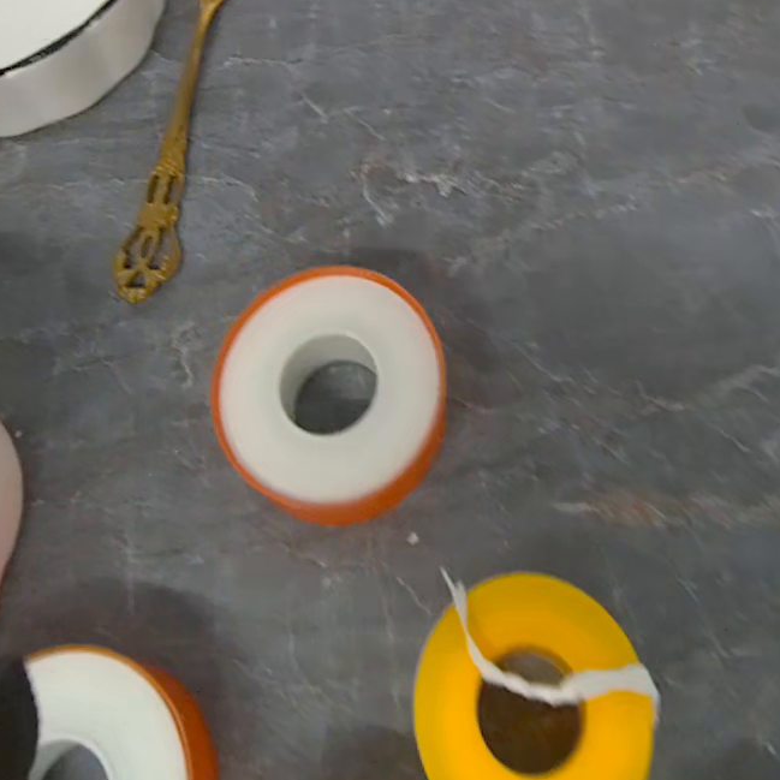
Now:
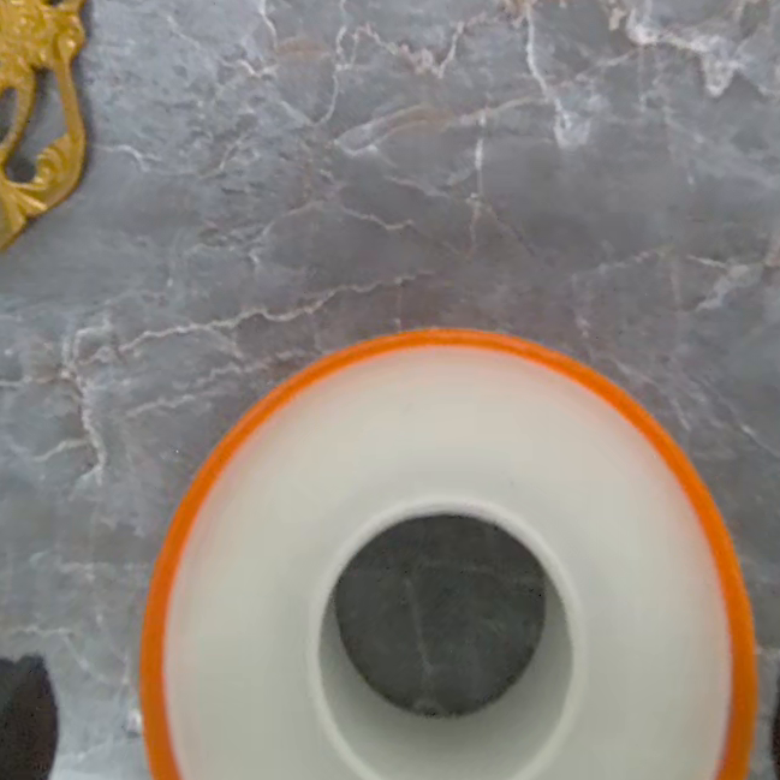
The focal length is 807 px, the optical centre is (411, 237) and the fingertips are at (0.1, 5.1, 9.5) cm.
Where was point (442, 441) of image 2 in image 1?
[324, 310]
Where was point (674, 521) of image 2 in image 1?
[414, 325]
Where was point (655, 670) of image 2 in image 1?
[411, 381]
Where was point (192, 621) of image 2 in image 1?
[229, 391]
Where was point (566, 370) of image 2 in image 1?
[374, 280]
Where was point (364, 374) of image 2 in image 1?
[291, 292]
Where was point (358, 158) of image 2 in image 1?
[295, 242]
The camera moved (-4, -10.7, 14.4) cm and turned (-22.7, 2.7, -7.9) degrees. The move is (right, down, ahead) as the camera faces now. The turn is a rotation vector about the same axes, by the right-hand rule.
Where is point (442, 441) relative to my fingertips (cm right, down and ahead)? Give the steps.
Match in image 1: (324, 310)
Lens distortion: small
With the camera's turn undone = (324, 310) rotated by (22.7, -2.7, 7.9) degrees = (293, -34)
Disparity in y = -34 - 441 = -475 px
Pixels from centre = -34 - 237 = -271 px
Depth = (focal length · move down - pixels from centre · move ahead) / disparity = (807 · (-10.7) - (-271) · 14.4) / (-475) = (-8634.9 - (-3902.4)) / (-475) = -4732.5 / (-475) = 10.0 cm
Right of the camera = (x - centre x) · depth / focal length = (442 - 411) · 10.0 / 807 = 0.4 cm
Down from the camera = (y - centre y) · depth / focal length = (441 - 237) · 10.0 / 807 = 2.5 cm
From the fingertips = (right, down, depth) - fingertips = (0.4, 2.5, 10.0) - (0.1, 5.1, 9.5) = (0.3, -2.6, 0.5) cm
Is that point where the fingertips would close? no
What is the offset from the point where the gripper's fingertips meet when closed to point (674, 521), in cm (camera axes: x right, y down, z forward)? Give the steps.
Match in image 1: (414, 325)
Lens distortion: small
With the camera's turn undone = (414, 325) rotated by (22.7, -2.7, 7.9) degrees = (385, -4)
Disparity in y = -4 - 521 = -525 px
Pixels from centre = -4 - 237 = -241 px
Depth = (focal length · move down - pixels from centre · move ahead) / disparity = (807 · (-10.7) - (-241) · 14.4) / (-525) = (-8634.9 - (-3470.4)) / (-525) = -5164.5 / (-525) = 9.8 cm
Right of the camera ≈ 3.2 cm
Down from the camera ≈ 3.2 cm
From the fingertips = (right, down, depth) - fingertips = (3.2, 3.2, 9.8) - (0.1, 5.1, 9.5) = (3.1, -1.9, 0.3) cm
Is that point where the fingertips would close? maybe
